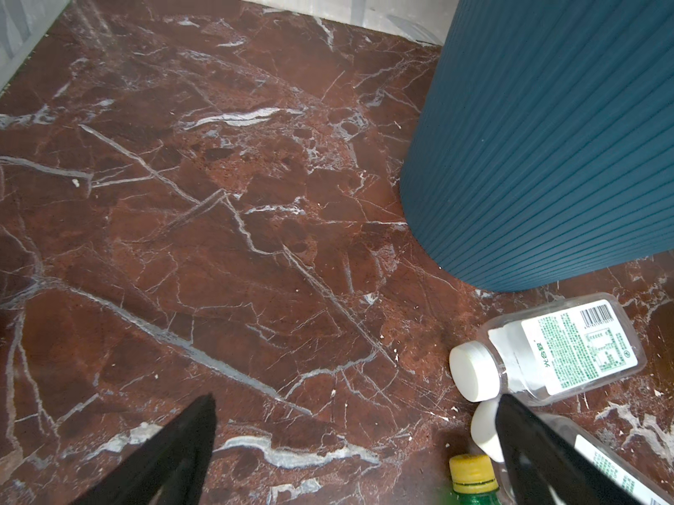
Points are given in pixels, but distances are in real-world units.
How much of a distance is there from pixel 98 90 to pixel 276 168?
199 millimetres

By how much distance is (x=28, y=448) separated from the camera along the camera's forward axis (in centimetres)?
19.9

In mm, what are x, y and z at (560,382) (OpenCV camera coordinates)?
(170, 92, 204)

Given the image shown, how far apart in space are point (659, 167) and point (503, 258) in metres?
0.109

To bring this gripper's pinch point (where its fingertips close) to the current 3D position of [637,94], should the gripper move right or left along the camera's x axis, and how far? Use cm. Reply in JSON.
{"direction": "right", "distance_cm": 10.2}

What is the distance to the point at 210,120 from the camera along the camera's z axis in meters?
0.309

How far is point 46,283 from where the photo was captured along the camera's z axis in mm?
237

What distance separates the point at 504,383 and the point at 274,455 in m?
0.174

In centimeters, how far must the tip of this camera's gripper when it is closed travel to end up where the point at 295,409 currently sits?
14.5

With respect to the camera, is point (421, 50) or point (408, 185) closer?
point (408, 185)

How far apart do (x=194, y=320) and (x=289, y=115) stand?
22.2 centimetres

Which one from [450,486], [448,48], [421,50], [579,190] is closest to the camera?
[579,190]

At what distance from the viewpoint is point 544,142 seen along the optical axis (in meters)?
0.128

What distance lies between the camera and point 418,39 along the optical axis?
0.400 m

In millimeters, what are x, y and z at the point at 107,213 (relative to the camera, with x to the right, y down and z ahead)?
(-199, -31, 261)

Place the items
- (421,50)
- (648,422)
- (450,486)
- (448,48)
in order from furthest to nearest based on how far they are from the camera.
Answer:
(421,50), (648,422), (450,486), (448,48)

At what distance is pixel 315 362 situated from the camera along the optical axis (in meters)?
0.233

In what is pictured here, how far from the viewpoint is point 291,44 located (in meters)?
0.364

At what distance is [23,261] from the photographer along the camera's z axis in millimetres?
241

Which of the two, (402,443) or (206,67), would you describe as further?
(206,67)

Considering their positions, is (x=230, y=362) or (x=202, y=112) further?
(x=202, y=112)

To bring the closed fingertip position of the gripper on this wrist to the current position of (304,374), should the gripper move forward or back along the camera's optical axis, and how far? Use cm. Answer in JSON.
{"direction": "forward", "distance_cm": 13.5}

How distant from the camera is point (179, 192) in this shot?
0.275 m

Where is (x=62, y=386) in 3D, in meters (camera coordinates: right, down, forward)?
(-0.192, 0.088, 0.213)

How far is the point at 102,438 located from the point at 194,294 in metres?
0.103

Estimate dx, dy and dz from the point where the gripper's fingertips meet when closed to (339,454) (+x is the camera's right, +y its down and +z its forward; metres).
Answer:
(-0.003, 0.090, 0.118)

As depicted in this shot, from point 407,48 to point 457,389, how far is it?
40.5cm
